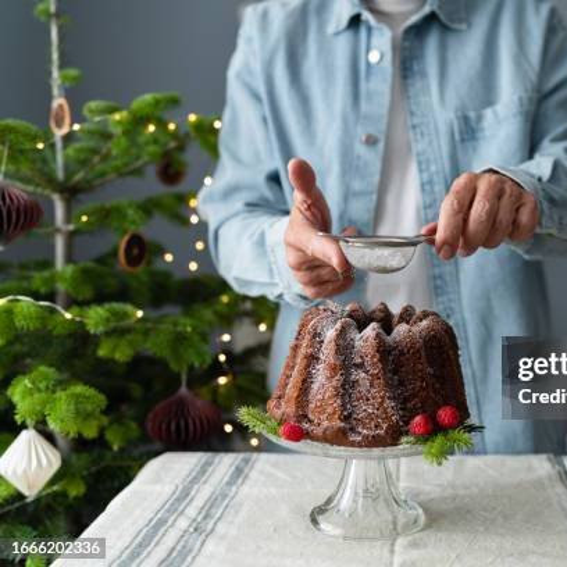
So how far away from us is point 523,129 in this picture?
~6.4 feet
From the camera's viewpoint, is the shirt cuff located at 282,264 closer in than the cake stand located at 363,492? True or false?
False
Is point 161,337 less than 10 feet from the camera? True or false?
True
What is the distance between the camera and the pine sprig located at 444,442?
~4.6 feet
